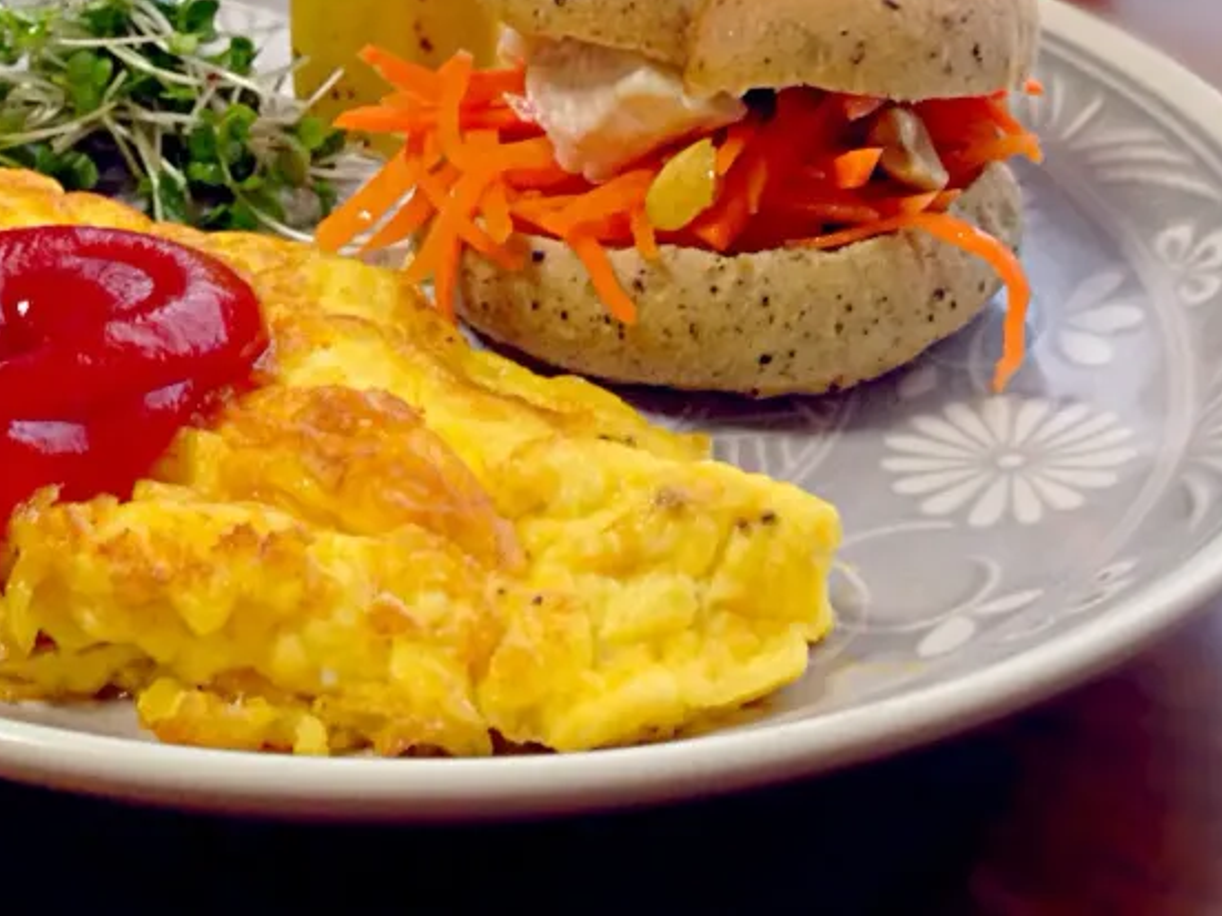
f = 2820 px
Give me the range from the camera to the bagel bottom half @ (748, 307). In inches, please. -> about 18.5 inches
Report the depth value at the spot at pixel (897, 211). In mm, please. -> about 480 millimeters
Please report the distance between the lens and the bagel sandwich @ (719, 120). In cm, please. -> about 48.0 centimeters
